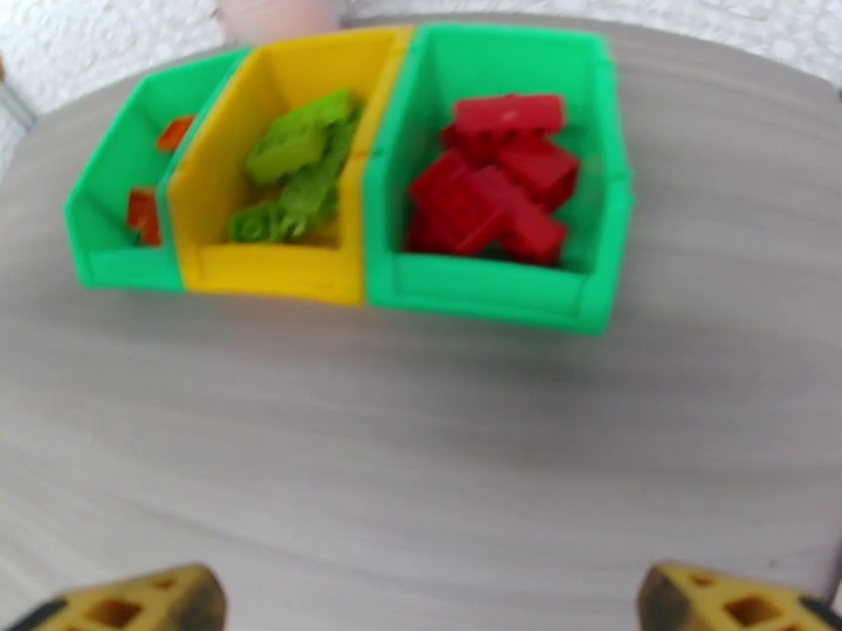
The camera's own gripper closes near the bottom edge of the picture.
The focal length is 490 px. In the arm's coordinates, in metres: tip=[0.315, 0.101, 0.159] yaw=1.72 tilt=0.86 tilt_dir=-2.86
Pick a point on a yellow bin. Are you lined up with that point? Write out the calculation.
Yellow bin: pixel (287, 75)
Going straight down, the gripper lands at: (488, 564)
Offset right in the picture ≈ -0.122 m
Offset up in the picture ≈ 0.311 m
Picture right, in the arm's axes = (cos(yaw), sin(yaw)) = (cos(1.72), sin(1.72)) = (-0.149, 0.989)
Picture up, in the arm's axes = (-sin(yaw), cos(yaw)) = (-0.989, -0.149)
Move = offset right × picture right + offset up × picture up = -0.122 × (-0.149, 0.989) + 0.311 × (-0.989, -0.149) = (-0.289, -0.167) m
Target = tip + move = (0.315, 0.101) + (-0.289, -0.167) = (0.026, -0.066) m
Distance to move = √((-0.289)² + (-0.167)²) = 0.334 m
Lined up (within 0.02 m)? 0.334 ≥ 0.02, so no
